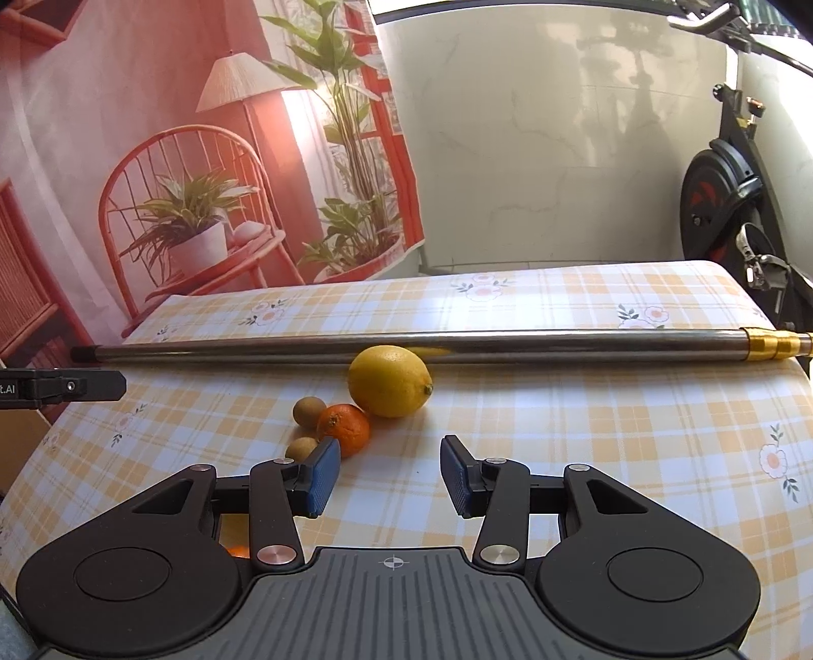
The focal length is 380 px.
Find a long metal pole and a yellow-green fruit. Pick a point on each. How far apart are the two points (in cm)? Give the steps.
Long metal pole: at (483, 347), depth ≈ 29.9 cm
Yellow-green fruit: at (387, 379), depth ≈ 26.4 cm
Gap across the image ≈ 8.0 cm
Depth gap = 29.9 − 26.4 = 3.5 cm
Straight-line distance = √(gap across the image² + depth gap²) = √(8.0² + 3.5²) = 8.7 cm
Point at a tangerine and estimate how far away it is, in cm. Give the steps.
Location: (345, 422)
Edges: (323, 411), (365, 445)
Size in the image = √((365 − 323)² + (445 − 411)²) = 54 px
True size ≈ 3.9 cm
Depth = focal length × true size / size in the image = 380 × 3.9 / 54 = 27.4 cm
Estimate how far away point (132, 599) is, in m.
0.04
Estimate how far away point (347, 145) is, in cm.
92.4
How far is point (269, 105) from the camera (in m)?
0.72
